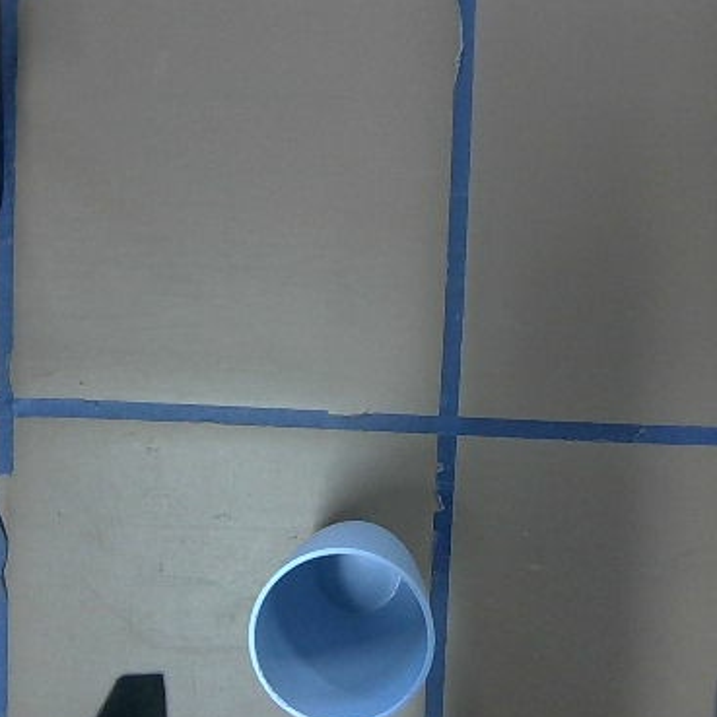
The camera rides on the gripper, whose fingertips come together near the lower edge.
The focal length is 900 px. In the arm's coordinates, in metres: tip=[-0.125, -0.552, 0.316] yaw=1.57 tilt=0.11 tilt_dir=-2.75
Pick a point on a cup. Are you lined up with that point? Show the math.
Cup: pixel (341, 630)
Spot straight below the gripper: (418, 470)
Offset right in the picture: about -0.042 m
Offset up in the picture: about -0.081 m
Picture right, in the arm's axes = (cos(yaw), sin(yaw)) = (cos(1.57), sin(1.57)) = (0.001, 1.000)
Picture up, in the arm's axes = (-sin(yaw), cos(yaw)) = (-1.000, 0.001)
Move = offset right * picture right + offset up * picture up = -0.042 * (0.001, 1.000) + (-0.081) * (-1.000, 0.001) = (0.081, -0.042) m
Goal = tip + move = (-0.125, -0.552) + (0.081, -0.042) = (-0.044, -0.594) m
Distance to move = sqrt(0.081^2 + (-0.042)^2) = 0.091 m
Lined up (within 0.02 m)? 0.091 >= 0.02, so no
